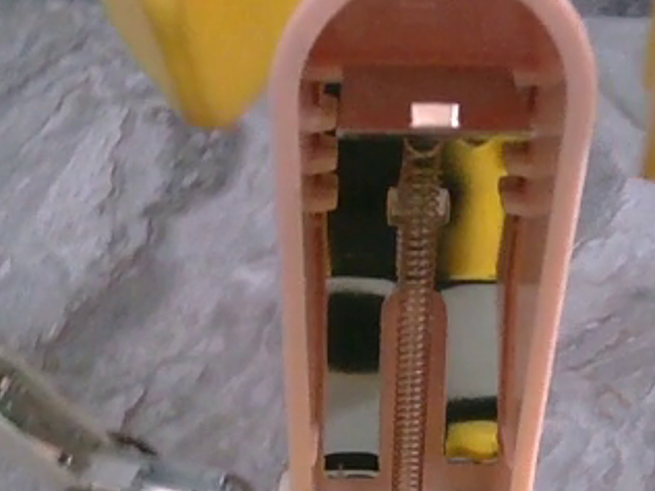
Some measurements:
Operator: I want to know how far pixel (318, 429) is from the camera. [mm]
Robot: 75
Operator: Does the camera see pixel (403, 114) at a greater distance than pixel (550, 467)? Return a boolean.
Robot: false
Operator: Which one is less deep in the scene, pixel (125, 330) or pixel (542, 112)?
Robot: pixel (542, 112)
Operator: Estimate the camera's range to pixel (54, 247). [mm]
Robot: 426
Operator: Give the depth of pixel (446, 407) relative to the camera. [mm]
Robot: 77
